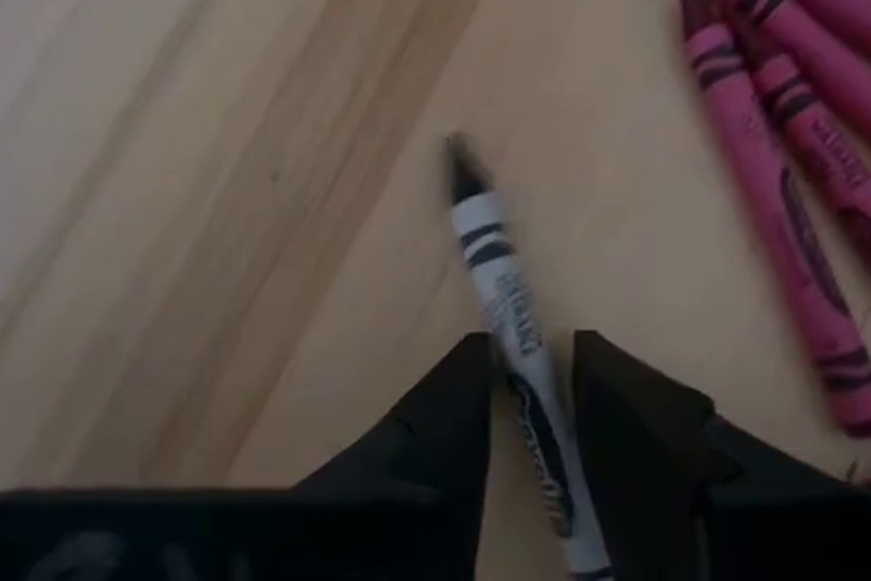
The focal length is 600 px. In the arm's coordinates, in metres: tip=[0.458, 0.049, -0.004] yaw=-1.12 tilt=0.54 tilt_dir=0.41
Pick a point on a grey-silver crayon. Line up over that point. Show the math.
Grey-silver crayon: at (507, 293)
Spot straight below the gripper: (539, 357)
Offset right in the image ≈ -0.007 m
Offset up in the image ≈ 0.011 m
Image right, in the arm's axes = (cos(yaw), sin(yaw)) = (cos(-1.12), sin(-1.12)) = (0.436, -0.900)
Image up, in the arm's axes = (-sin(yaw), cos(yaw)) = (0.900, 0.436)
Move = offset right × image right + offset up × image up = -0.007 × (0.436, -0.900) + 0.011 × (0.900, 0.436) = (0.007, 0.011) m
Target = tip + move = (0.458, 0.049) + (0.007, 0.011) = (0.465, 0.060) m
Length of the move = √(0.007² + 0.011²) = 0.013 m
Lined up already (within 0.02 m)? 0.013 < 0.02, so yes
